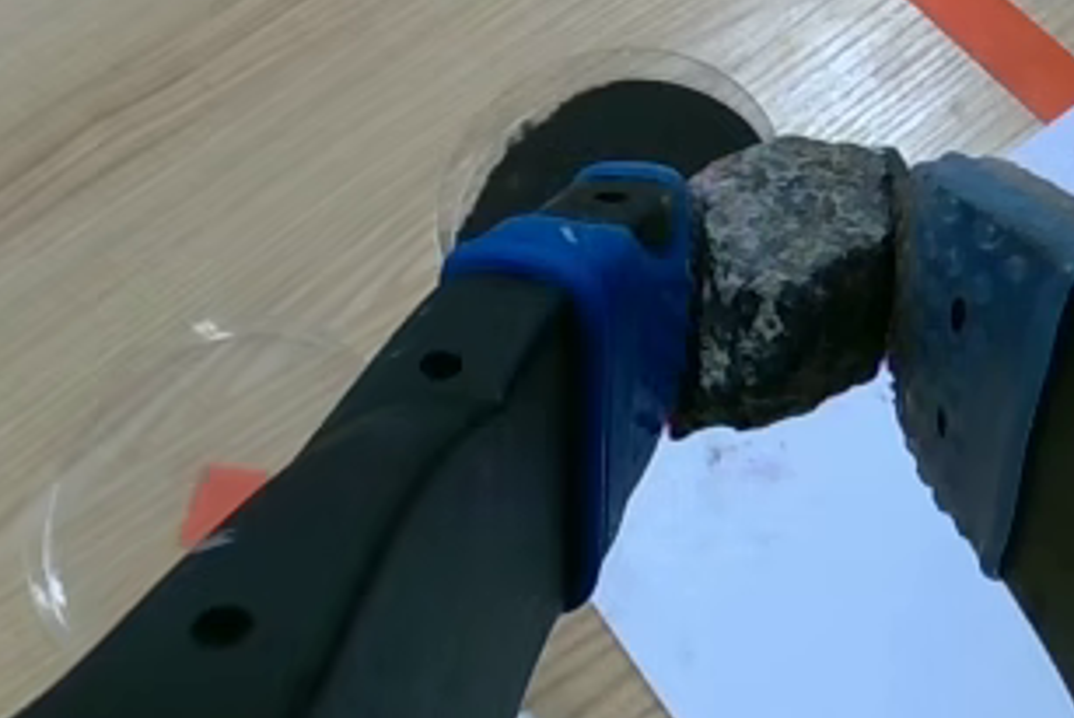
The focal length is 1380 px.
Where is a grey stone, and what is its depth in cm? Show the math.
Position in the image: (795, 278)
Edge pixels: (783, 417), (800, 137)
Size in the image = √((800 − 783)² + (417 − 137)²) = 281 px
Real size ≈ 3.0 cm
Depth = focal length × real size ÷ size in the image = 1380 × 3.0 ÷ 281 = 14.7 cm
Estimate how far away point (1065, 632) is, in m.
0.119
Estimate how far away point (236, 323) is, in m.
0.349
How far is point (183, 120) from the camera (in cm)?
38.4
